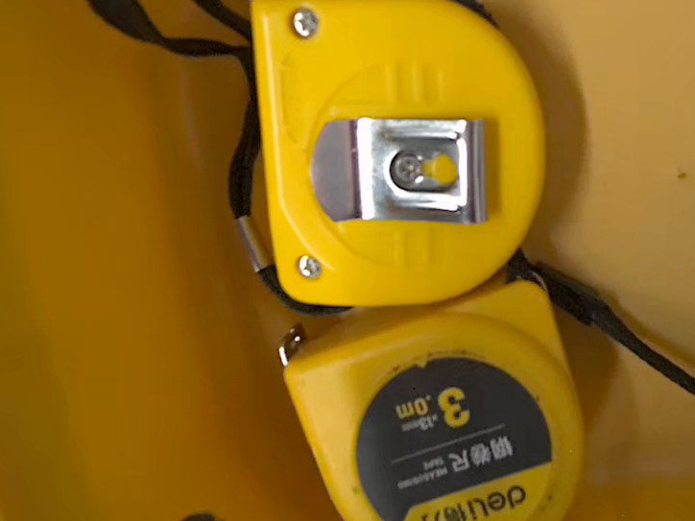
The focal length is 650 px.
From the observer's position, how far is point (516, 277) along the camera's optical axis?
128mm

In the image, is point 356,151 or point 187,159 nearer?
point 356,151

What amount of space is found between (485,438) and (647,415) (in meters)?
0.048

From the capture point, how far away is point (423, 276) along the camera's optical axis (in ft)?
0.411

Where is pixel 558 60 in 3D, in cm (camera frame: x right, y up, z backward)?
(4.5, 4.0, -13.0)

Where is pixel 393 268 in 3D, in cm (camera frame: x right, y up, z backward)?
(1.0, -0.1, -12.6)

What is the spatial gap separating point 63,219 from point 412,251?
58 mm

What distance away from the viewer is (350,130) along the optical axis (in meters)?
0.118

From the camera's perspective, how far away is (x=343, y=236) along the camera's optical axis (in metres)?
0.125

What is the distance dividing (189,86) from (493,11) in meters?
0.065

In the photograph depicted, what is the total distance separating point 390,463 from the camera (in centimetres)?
13.3

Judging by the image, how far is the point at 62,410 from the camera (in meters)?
0.119

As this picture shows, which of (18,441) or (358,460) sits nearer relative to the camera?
(18,441)

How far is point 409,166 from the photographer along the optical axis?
0.119 meters

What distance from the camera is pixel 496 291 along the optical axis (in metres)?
0.126

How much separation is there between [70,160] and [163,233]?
0.080 ft

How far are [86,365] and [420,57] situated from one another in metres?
0.075

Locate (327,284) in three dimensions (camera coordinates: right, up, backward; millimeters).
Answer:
(-3, -4, -129)

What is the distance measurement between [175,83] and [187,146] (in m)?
0.012

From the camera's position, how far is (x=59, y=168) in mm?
119

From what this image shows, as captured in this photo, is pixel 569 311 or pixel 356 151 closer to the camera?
pixel 356 151
